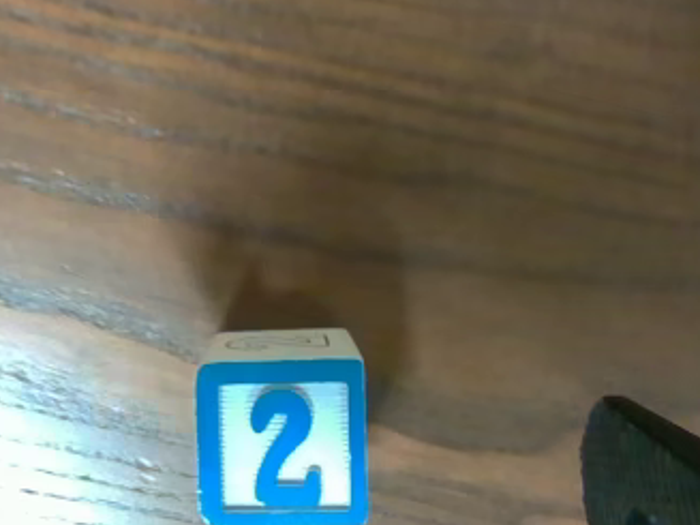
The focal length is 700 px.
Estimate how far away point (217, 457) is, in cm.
12.1
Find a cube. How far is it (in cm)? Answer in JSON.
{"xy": [283, 376], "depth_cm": 12.1}
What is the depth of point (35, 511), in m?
0.15
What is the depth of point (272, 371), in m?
0.12
